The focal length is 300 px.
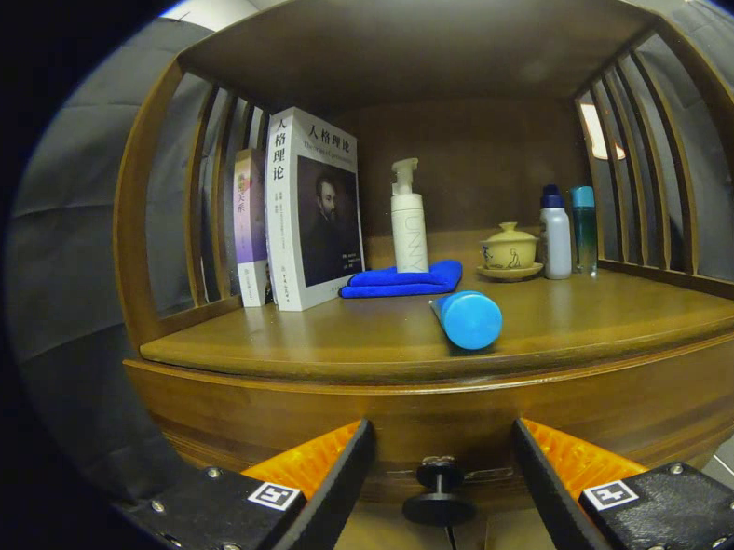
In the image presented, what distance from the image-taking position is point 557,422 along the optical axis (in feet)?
0.366

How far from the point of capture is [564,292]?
0.254 metres

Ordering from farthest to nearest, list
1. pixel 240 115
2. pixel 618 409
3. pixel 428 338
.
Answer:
pixel 240 115 → pixel 428 338 → pixel 618 409

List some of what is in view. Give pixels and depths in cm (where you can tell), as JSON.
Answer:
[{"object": "countertop", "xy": [603, 315], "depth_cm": 16.4}, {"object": "blue-capped tube", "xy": [469, 318], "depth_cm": 14.6}, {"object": "folded blue cloth", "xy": [402, 280], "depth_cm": 34.7}, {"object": "saucer", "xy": [511, 275], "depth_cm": 34.0}, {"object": "white pump bottle", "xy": [408, 222], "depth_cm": 38.8}, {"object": "small black knob", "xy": [439, 495]}]

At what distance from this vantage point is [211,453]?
0.175m

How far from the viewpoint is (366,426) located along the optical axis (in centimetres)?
12.9

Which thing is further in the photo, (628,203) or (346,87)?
(346,87)

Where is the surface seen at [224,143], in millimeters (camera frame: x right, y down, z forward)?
(-210, -205, 349)

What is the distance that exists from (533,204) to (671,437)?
0.445 metres

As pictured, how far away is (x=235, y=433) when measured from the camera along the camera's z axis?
0.163 m

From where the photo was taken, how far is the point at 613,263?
33.5 centimetres

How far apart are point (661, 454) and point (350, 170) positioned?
0.517 metres

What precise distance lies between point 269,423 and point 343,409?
5.4 centimetres

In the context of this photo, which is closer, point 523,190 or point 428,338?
point 428,338

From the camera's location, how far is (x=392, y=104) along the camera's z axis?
48.0 centimetres

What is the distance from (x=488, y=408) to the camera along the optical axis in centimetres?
12.1

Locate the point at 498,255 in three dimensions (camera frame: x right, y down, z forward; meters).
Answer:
(0.161, -0.030, 0.351)

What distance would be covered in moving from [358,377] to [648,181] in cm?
38.7
